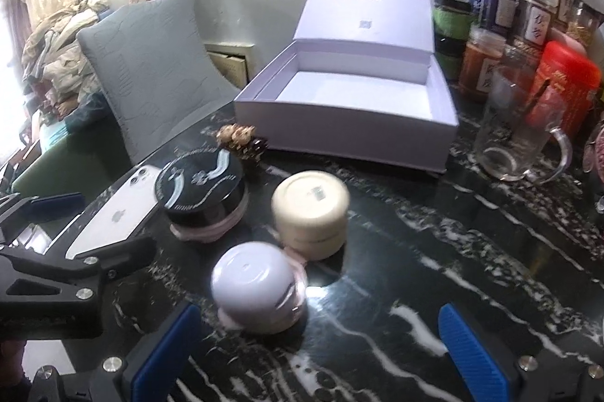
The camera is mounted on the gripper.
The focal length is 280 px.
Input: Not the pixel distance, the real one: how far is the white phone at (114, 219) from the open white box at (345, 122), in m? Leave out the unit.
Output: 0.253
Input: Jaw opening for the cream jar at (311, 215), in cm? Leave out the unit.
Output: 5.2
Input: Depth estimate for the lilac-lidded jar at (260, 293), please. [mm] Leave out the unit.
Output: 143
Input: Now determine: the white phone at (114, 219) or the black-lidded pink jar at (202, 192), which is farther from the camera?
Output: white phone
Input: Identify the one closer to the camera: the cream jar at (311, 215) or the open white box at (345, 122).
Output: cream jar
